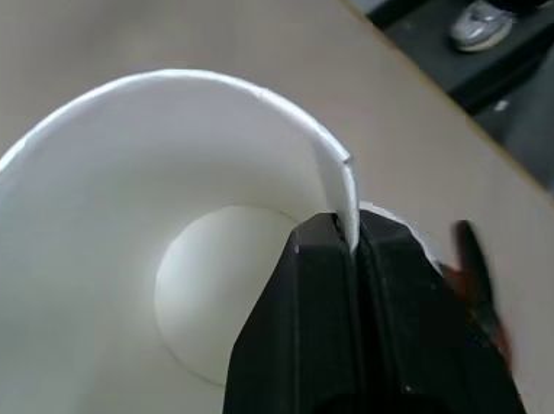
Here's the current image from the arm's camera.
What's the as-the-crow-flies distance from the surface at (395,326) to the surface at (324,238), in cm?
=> 1.8 centimeters.
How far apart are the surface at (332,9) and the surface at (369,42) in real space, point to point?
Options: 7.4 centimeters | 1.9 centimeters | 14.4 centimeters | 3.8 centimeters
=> 3.8 centimeters
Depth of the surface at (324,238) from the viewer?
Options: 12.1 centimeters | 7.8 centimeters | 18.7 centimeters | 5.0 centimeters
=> 7.8 centimeters
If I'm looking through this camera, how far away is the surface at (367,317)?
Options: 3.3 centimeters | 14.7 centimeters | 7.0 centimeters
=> 7.0 centimeters
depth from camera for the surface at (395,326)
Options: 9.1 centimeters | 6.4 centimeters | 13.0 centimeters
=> 6.4 centimeters
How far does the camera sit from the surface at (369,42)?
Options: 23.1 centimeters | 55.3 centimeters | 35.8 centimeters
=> 35.8 centimeters
